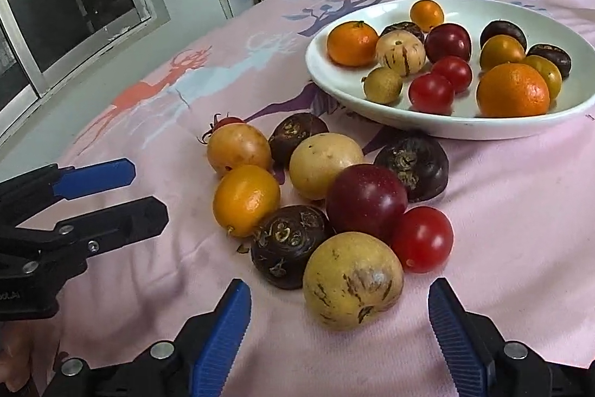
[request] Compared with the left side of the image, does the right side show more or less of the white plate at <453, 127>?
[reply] more
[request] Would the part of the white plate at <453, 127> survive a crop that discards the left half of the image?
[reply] yes
